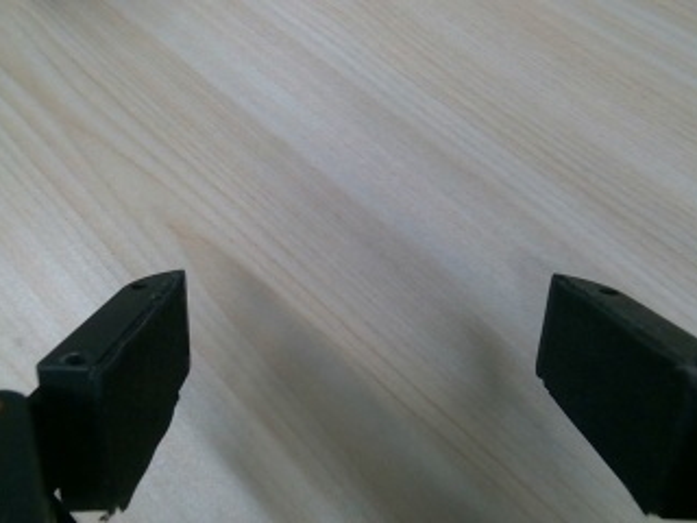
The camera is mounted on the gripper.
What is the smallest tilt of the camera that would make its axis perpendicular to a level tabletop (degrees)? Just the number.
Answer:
14
